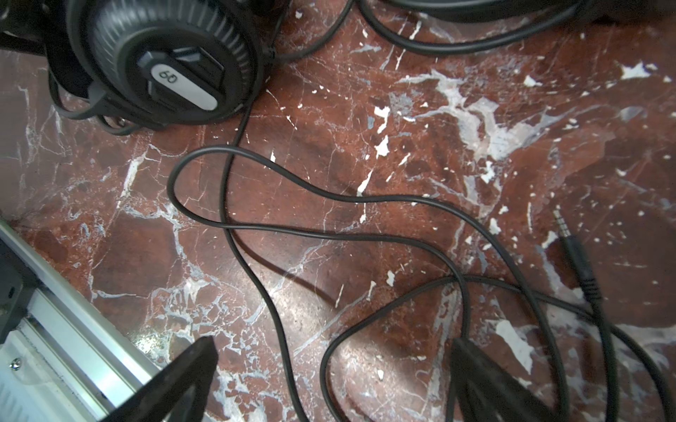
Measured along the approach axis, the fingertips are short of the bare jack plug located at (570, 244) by 42 millimetres.
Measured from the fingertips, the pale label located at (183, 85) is 155 millimetres away.
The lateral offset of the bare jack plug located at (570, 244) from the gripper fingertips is 129 millimetres to the right.
